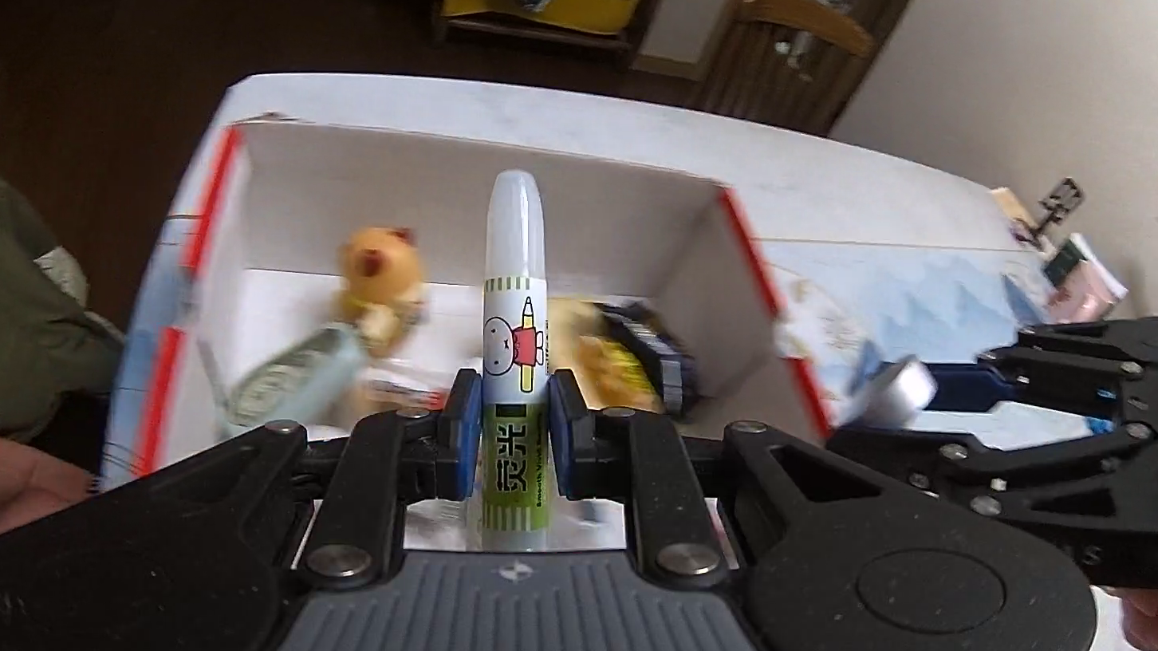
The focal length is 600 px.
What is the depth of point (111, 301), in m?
1.05
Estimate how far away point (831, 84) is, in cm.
132.3
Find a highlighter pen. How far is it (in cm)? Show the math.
Position in the image: (515, 316)
Endpoints: (482, 361), (549, 361)
Size in the image = 549 − 482 = 67 px
True size ≈ 1.7 cm
Depth = focal length × true size / size in the image = 600 × 1.7 / 67 = 15.2 cm
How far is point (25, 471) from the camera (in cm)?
38.0
